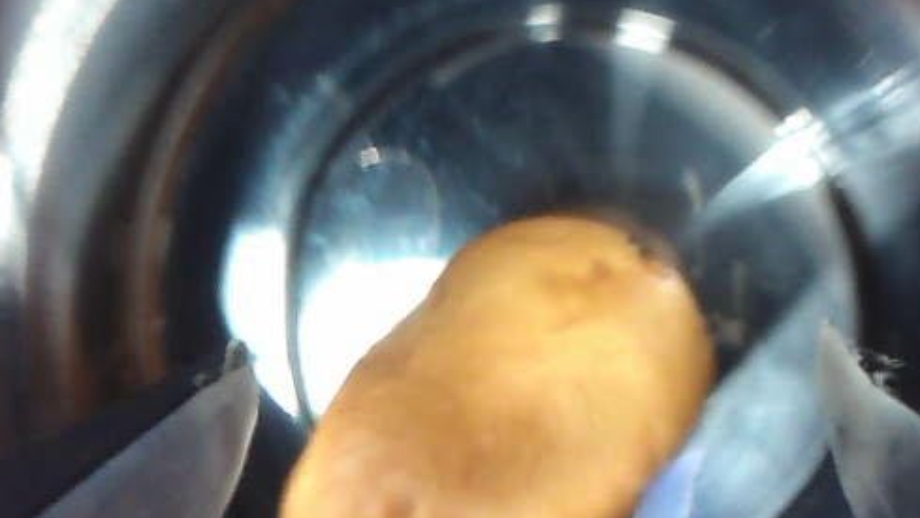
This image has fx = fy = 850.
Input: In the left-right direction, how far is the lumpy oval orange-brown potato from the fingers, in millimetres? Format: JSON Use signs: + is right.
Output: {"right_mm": -9}
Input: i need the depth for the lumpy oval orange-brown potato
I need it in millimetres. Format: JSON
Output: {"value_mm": 128}
